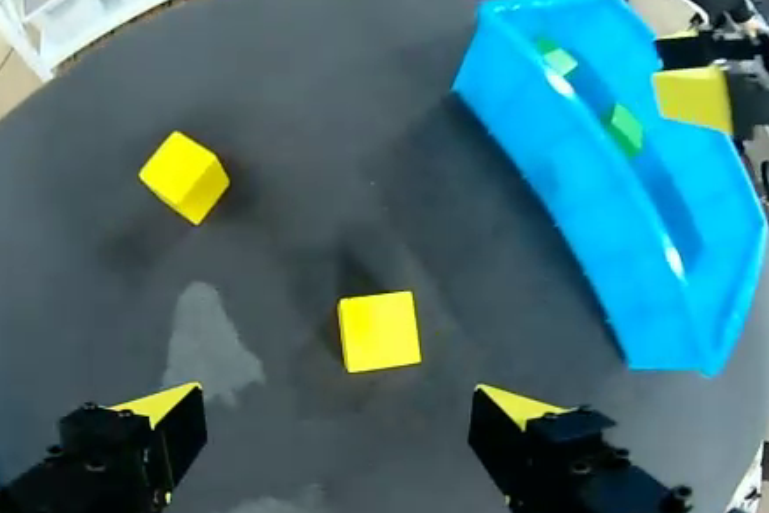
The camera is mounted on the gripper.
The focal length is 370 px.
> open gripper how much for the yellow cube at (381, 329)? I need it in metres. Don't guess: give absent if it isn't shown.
Roughly 0.031 metres
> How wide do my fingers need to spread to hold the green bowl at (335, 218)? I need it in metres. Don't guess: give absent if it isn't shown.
absent
